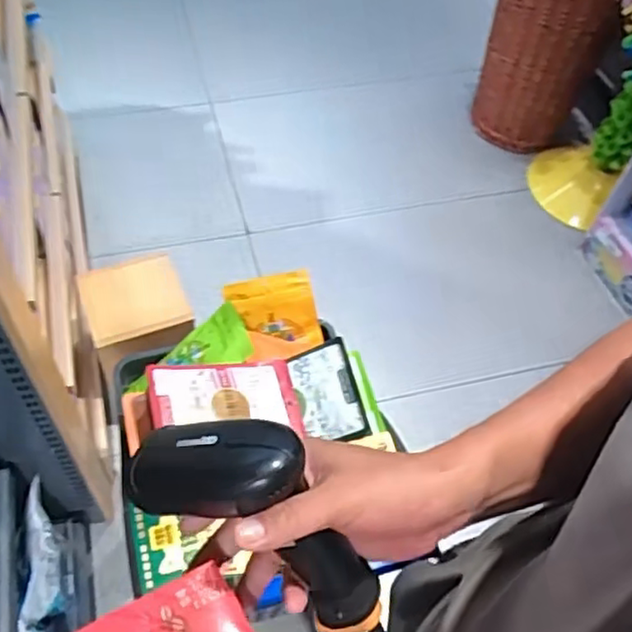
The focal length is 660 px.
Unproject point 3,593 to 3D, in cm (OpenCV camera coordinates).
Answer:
(-44.9, 39.9, 92.3)

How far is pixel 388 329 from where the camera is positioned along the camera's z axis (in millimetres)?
1972

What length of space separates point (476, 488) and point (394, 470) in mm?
49

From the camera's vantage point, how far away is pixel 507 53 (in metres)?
1.917

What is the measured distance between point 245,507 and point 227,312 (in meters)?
0.723

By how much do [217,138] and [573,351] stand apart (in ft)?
4.071

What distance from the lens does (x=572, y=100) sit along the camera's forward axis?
2.059m

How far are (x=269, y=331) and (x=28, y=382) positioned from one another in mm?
383

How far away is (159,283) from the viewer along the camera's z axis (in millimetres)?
1355

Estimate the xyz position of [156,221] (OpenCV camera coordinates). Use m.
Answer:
(-0.452, -0.268, 1.835)

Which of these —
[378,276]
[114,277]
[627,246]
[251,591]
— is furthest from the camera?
[378,276]

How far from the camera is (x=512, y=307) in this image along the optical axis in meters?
2.007

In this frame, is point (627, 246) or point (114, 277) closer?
point (114, 277)

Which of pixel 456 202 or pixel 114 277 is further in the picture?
pixel 456 202

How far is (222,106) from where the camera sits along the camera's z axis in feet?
6.746

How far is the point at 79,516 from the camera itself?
4.195ft

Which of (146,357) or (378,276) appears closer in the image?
(146,357)

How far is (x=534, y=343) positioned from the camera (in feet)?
6.571

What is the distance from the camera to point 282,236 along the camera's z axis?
74.67 inches

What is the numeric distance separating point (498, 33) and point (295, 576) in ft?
5.944

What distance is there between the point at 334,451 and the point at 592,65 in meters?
1.918

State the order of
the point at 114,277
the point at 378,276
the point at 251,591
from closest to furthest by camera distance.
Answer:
the point at 251,591
the point at 114,277
the point at 378,276

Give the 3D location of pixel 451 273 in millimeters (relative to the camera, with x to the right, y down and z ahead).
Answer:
(401, -126, 1991)
